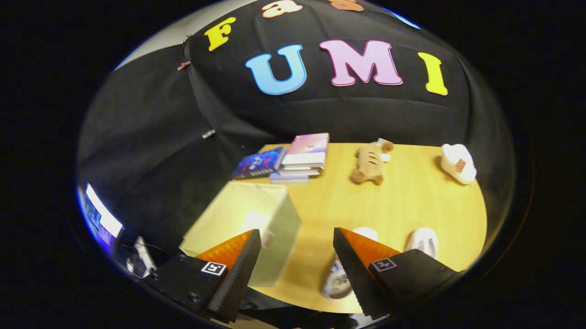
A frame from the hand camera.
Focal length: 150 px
the wooden table at (412, 201) depth estimate (m): 0.361
est. distance the wooden table at (412, 201) to the translucent storage box at (250, 220) (m): 0.546
direct distance the dark book at (258, 164)–the plush toy at (370, 164) (m): 0.474
